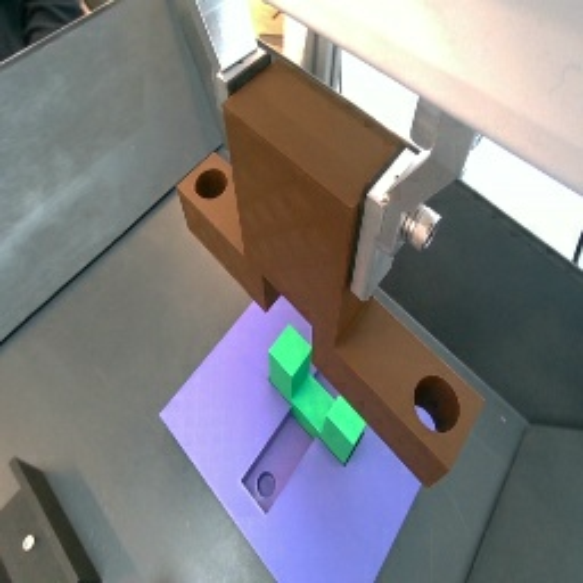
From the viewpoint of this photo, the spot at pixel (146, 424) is 41.4cm away.
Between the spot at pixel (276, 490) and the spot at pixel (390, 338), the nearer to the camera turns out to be the spot at pixel (390, 338).
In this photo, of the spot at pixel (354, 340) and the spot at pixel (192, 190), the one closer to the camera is the spot at pixel (354, 340).
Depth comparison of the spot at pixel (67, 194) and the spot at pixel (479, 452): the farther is the spot at pixel (67, 194).
